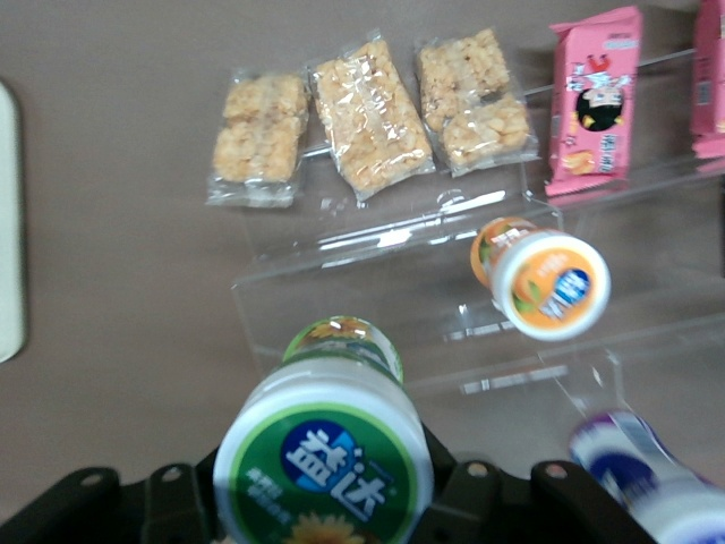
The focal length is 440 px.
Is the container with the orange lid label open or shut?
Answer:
Shut
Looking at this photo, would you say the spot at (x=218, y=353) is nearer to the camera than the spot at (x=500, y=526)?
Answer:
No
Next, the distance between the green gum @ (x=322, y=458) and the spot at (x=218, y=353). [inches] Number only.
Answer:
13.4
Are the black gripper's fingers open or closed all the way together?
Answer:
The gripper is open, with its fingers apart on either side of the green-labelled container.
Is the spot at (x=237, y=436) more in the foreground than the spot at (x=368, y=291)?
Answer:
Yes
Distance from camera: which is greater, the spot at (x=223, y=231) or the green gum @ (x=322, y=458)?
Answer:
spot at (x=223, y=231)
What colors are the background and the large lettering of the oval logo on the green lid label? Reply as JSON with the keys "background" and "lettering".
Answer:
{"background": "blue", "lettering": "white"}
